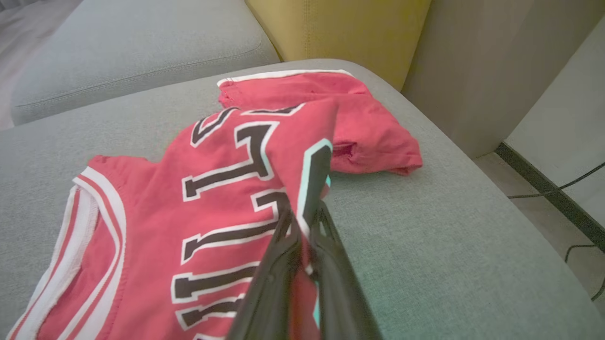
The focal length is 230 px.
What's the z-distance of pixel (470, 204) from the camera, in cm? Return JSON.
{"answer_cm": 20.3}

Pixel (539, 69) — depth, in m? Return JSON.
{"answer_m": 0.464}

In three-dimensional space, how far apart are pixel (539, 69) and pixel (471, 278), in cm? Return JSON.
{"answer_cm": 57.7}

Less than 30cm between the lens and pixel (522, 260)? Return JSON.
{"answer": true}

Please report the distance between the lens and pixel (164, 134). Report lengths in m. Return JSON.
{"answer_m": 0.252}

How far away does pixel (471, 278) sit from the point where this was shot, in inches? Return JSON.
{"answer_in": 6.5}

